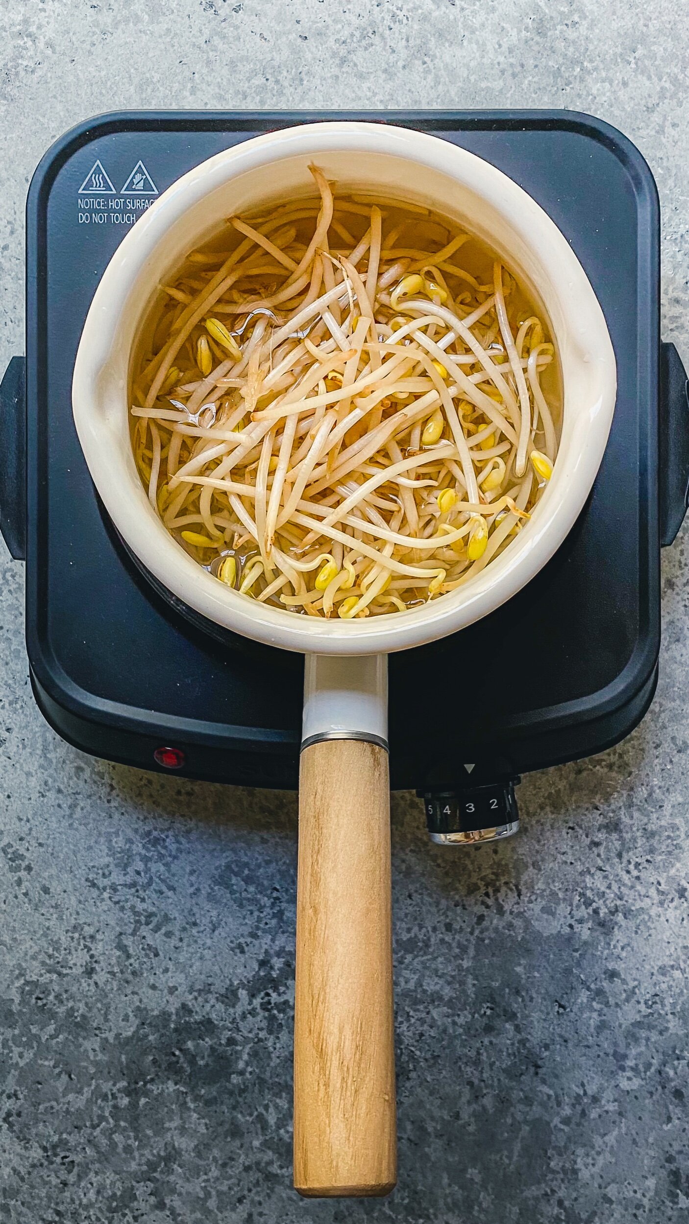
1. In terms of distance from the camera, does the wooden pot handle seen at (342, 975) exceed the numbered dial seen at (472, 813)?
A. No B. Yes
A. No
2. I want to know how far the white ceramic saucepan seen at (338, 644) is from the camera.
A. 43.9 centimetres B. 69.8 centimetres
A. 43.9 centimetres
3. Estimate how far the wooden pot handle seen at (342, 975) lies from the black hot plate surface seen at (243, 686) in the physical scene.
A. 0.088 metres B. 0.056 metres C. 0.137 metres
C. 0.137 metres
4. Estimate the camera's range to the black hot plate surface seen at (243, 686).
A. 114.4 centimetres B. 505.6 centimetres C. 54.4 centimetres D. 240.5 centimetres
C. 54.4 centimetres
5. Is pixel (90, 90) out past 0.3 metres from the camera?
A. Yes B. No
A. Yes
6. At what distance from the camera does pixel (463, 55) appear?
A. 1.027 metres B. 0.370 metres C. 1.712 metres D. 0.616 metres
D. 0.616 metres
